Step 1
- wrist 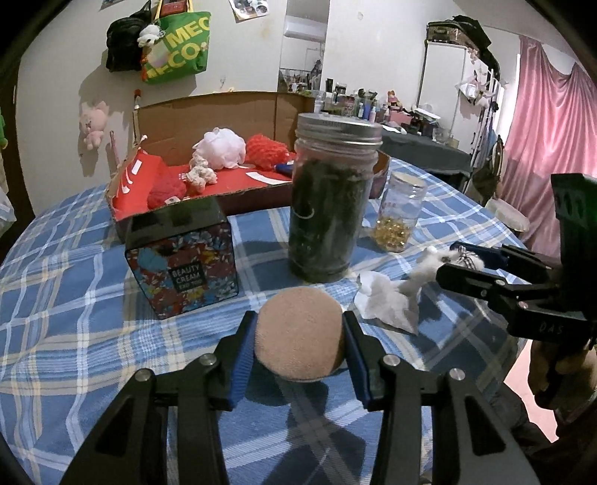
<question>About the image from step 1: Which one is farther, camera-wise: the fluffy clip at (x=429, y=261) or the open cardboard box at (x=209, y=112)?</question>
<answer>open cardboard box</answer>
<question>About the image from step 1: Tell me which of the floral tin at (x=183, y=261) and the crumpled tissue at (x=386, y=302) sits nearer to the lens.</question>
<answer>floral tin</answer>
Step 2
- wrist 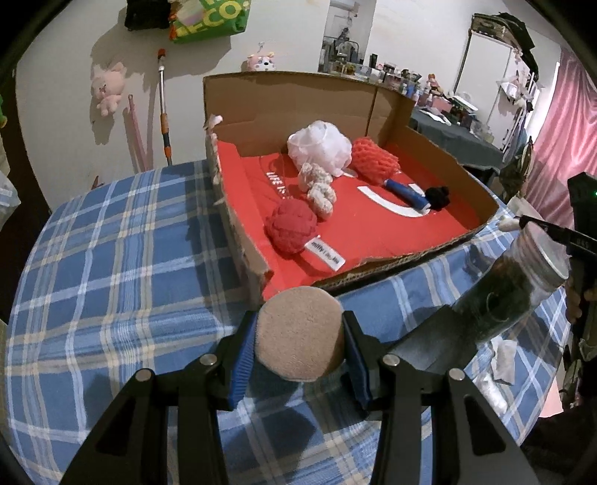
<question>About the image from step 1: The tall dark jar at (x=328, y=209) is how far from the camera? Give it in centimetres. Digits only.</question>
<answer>14.6</answer>
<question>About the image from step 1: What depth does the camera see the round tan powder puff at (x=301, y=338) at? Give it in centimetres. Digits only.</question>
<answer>10.4</answer>
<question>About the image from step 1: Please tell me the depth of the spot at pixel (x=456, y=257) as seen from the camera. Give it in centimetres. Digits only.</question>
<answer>15.6</answer>
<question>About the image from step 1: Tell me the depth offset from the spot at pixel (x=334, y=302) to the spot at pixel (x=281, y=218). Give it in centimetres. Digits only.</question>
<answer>12.2</answer>
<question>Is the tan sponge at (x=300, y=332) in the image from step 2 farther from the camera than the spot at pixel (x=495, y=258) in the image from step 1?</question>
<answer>No</answer>
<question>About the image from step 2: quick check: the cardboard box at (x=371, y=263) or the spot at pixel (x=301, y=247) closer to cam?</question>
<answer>cardboard box at (x=371, y=263)</answer>
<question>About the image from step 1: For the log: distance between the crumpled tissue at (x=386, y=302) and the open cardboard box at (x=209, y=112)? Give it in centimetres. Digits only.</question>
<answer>43.4</answer>
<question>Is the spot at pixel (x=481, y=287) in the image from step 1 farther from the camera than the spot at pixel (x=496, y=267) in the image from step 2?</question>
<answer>No</answer>
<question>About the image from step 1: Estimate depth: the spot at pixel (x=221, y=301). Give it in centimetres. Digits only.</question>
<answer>16.3</answer>
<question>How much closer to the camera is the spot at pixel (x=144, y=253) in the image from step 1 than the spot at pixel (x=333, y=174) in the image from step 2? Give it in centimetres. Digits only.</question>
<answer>19.3</answer>
